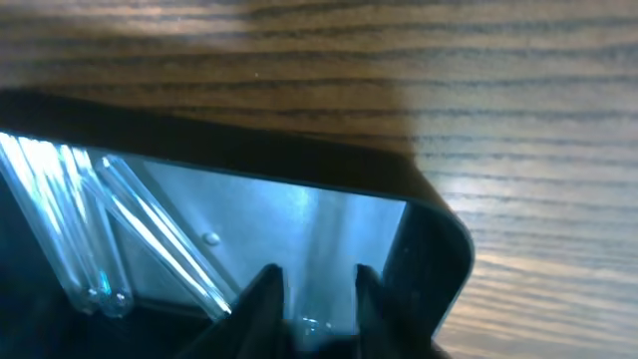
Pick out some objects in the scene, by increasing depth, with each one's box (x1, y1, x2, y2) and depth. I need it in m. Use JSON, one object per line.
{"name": "black tray", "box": [0, 91, 474, 358], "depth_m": 0.106}
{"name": "clear glass tube", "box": [0, 133, 97, 314], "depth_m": 0.137}
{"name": "clear glass tube", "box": [87, 156, 230, 319], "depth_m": 0.139}

